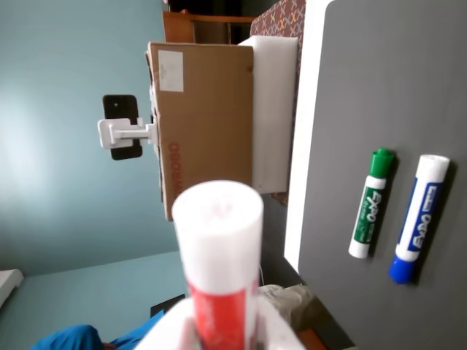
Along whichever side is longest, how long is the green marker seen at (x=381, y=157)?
The estimate for the length of the green marker seen at (x=381, y=157) is 11.9 centimetres.

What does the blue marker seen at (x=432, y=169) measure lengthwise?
Along its longest axis, the blue marker seen at (x=432, y=169) measures 11.5 centimetres.

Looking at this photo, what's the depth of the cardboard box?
The estimated depth of the cardboard box from the camera is 59.8 centimetres.

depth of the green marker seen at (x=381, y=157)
From the lens, the green marker seen at (x=381, y=157) is about 23.6 centimetres away.

